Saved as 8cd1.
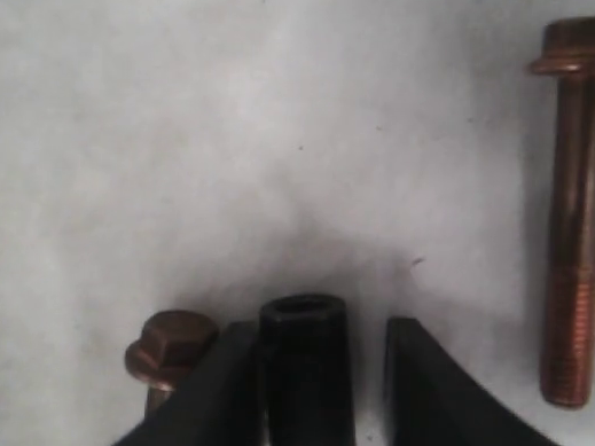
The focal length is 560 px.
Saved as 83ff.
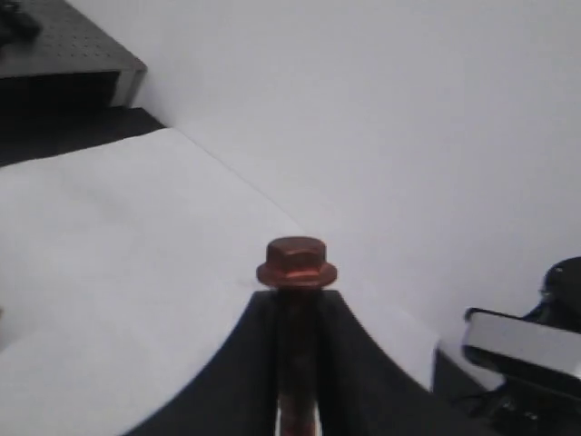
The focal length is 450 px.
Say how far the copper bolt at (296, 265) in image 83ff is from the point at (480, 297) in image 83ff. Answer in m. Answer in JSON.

{"estimate_m": 0.613}

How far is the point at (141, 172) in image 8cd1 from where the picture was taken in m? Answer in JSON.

{"estimate_m": 0.129}

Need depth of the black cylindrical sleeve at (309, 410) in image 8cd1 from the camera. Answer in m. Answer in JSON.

{"estimate_m": 0.108}

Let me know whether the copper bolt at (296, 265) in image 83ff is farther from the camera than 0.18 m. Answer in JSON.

{"estimate": false}

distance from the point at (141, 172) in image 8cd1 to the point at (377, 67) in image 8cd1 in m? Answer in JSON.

{"estimate_m": 0.058}

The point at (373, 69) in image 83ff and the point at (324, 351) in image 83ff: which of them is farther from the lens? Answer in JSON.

{"estimate": "point at (373, 69) in image 83ff"}

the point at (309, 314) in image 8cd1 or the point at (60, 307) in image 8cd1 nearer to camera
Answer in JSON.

{"estimate": "point at (309, 314) in image 8cd1"}

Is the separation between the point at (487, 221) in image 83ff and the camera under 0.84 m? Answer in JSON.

{"estimate": true}

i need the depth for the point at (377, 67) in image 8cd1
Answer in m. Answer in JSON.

{"estimate_m": 0.119}

